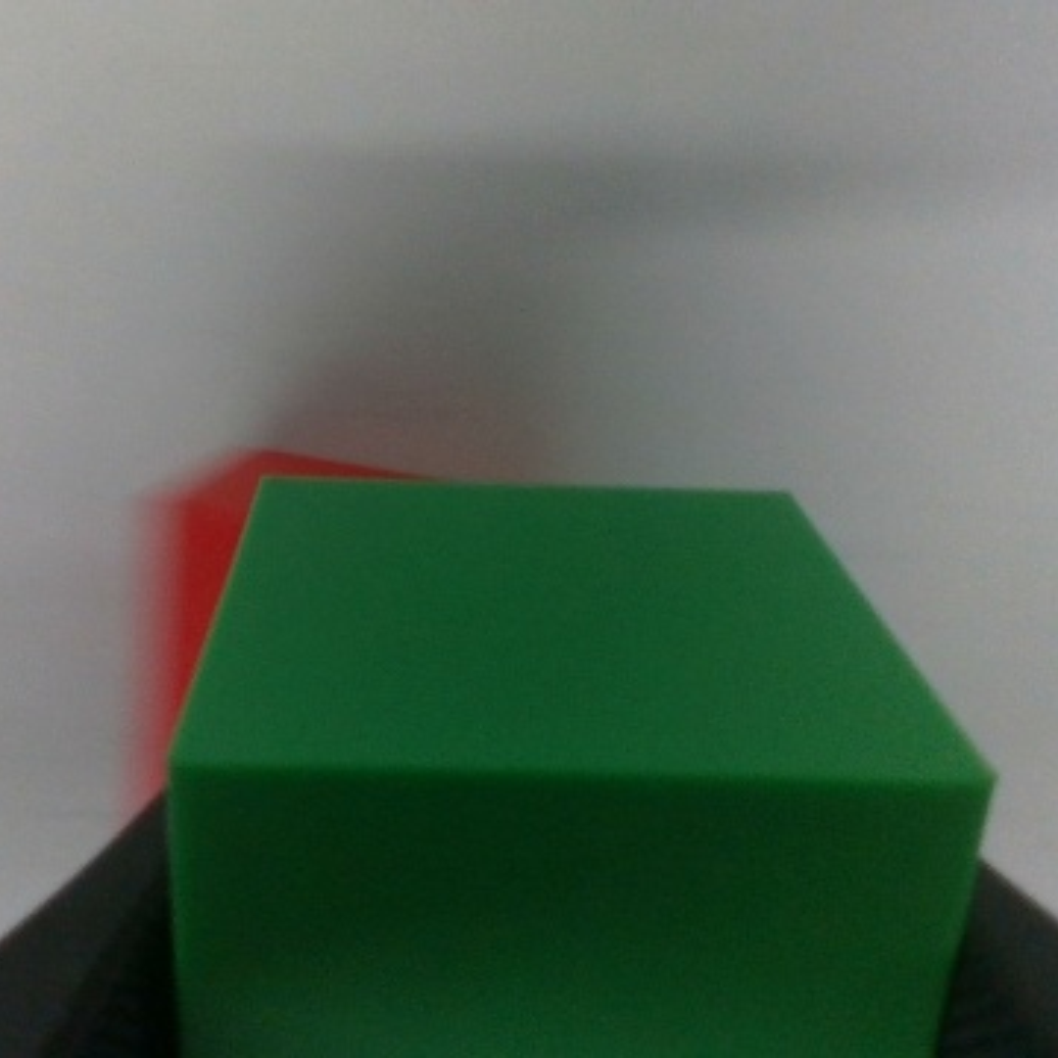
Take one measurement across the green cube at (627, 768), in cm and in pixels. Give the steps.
Physical span ≈ 5.1 cm
Endpoints: (171, 768), (988, 768)
Span in the image = 988 − 171 = 817 px
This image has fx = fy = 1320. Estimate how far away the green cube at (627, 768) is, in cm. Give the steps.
Distance from the camera = focal length × physical span / span in the image = 1320 × 5.1 / 817 = 8.2 cm
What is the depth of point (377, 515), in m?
0.131
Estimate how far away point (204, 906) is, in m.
0.086
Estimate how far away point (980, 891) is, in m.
0.097
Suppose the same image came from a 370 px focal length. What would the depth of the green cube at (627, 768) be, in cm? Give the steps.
Distance from the camera = focal length × physical span / span in the image = 370 × 5.1 / 817 = 2.3 cm
